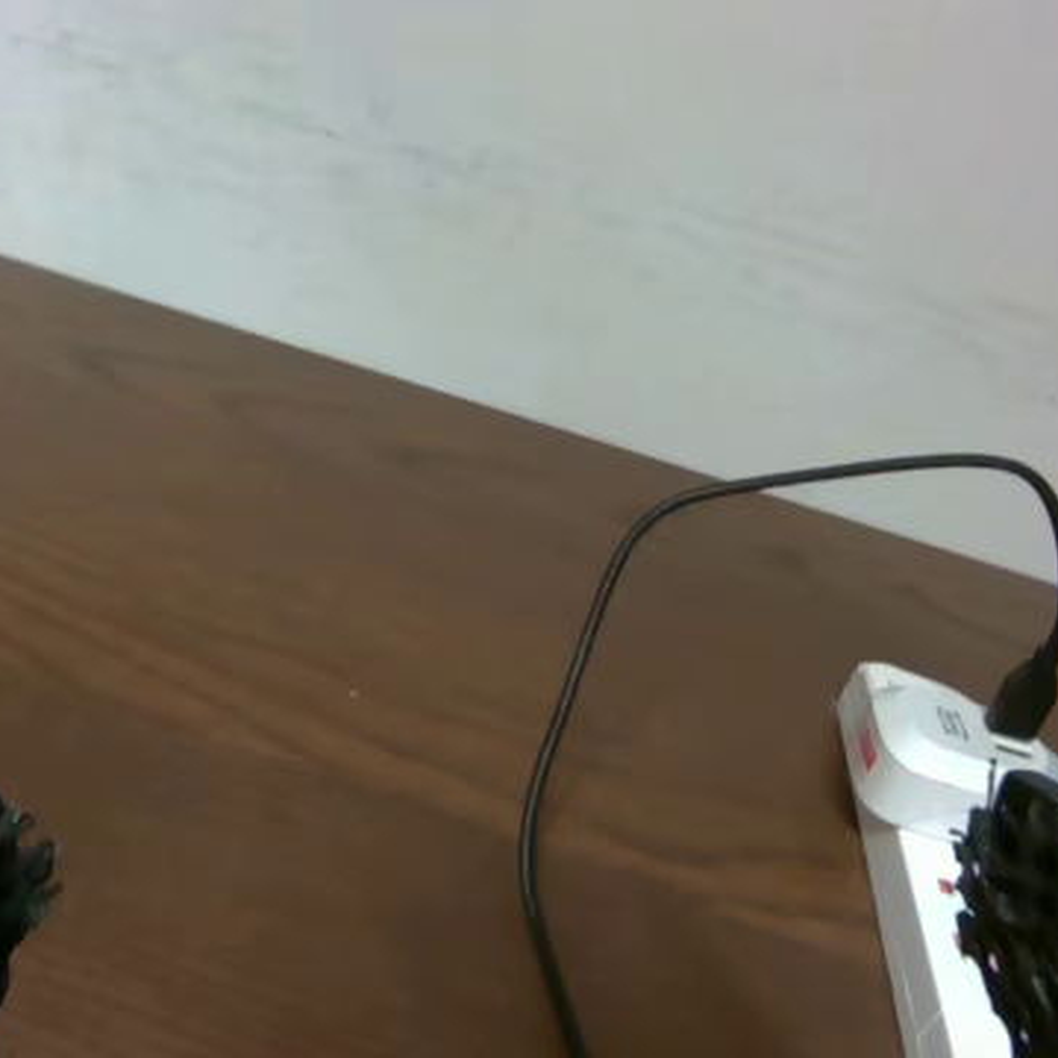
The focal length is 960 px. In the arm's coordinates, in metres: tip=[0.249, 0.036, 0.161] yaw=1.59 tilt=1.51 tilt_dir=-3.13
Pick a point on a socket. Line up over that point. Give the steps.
Socket: at (927, 839)
Going straight down, the gripper lands: below the image
Gap right in the image: about 0.186 m
Gap up in the image: about 0.173 m
Image right, in the arm's axes = (cos(yaw), sin(yaw)) = (cos(1.59), sin(1.59)) = (-0.019, 1.000)
Image up, in the arm's axes = (-sin(yaw), cos(yaw)) = (-1.000, -0.019)
Move = gap right * image right + gap up * image up = 0.186 * (-0.019, 1.000) + 0.173 * (-1.000, -0.019) = (-0.177, 0.183) m
Target = tip + move = (0.249, 0.036) + (-0.177, 0.183) = (0.072, 0.219) m
Distance to move = sqrt((-0.177)^2 + 0.183^2) = 0.255 m
Lined up already (within 0.02 m)? 0.255 >= 0.02, so no
